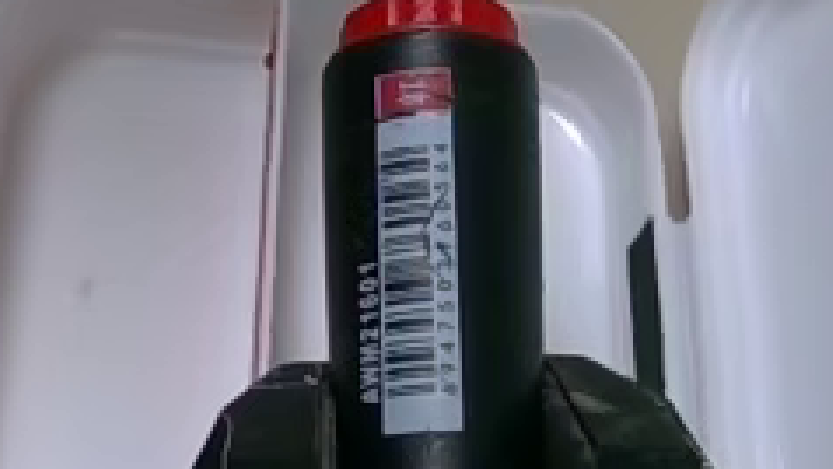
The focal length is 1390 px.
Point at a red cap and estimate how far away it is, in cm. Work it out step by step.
Position in the image: (411, 8)
Edges: (347, 18), (512, 14)
Apparent size = √((512 - 347)² + (18 - 14)²) = 165 px
True size ≈ 1.4 cm
Depth = focal length × true size / apparent size = 1390 × 1.4 / 165 = 11.8 cm
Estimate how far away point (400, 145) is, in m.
0.108
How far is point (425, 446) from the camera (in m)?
0.105
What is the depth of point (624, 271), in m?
0.168
